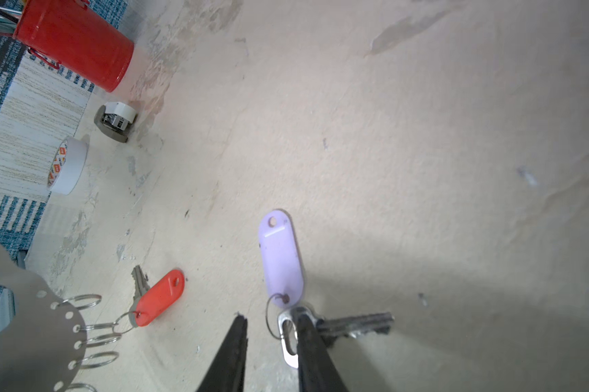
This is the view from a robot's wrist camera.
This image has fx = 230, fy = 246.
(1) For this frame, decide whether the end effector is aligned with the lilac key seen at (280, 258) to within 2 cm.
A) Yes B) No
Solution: A) Yes
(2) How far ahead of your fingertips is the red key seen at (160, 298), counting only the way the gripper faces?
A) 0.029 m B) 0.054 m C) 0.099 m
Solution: B) 0.054 m
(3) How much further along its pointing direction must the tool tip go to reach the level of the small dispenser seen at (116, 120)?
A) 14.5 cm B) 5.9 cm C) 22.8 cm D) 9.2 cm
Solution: C) 22.8 cm
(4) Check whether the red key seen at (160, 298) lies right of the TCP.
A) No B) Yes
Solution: A) No
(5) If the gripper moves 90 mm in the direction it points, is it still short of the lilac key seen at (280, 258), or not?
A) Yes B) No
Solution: B) No
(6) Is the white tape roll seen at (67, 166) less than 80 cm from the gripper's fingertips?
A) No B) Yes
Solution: B) Yes
